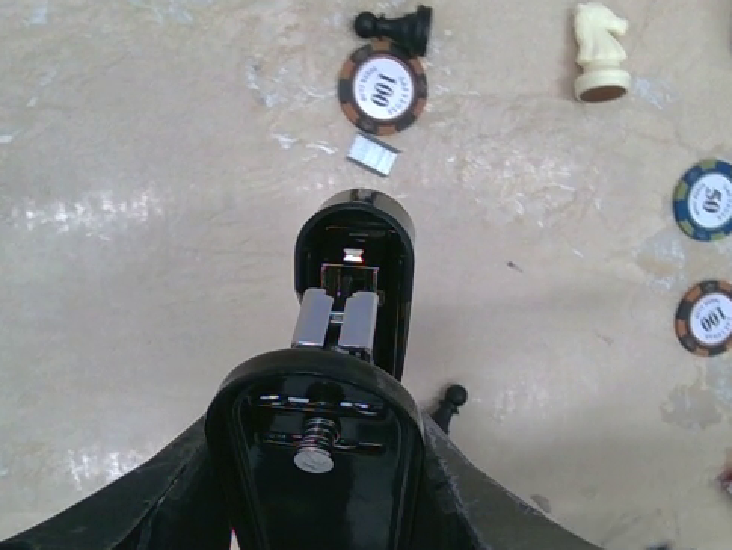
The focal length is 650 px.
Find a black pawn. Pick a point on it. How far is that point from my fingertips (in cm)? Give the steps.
Where the fingertips would meet: at (322, 422), depth ≈ 14.8 cm
Black pawn: at (406, 30), depth ≈ 26.9 cm
Ahead = object depth - fingertip depth = 26.9 - 14.8 = 12.1 cm
Right of the fingertips ≈ 2.9 cm
Down from the fingertips ≈ -14.2 cm
Total distance = √(ahead² + right² + down²) = √(12.1² + 2.9² + (-14.2)²) = 18.9 cm
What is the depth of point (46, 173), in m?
0.27
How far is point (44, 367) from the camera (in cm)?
28.3
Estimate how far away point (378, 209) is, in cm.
14.6
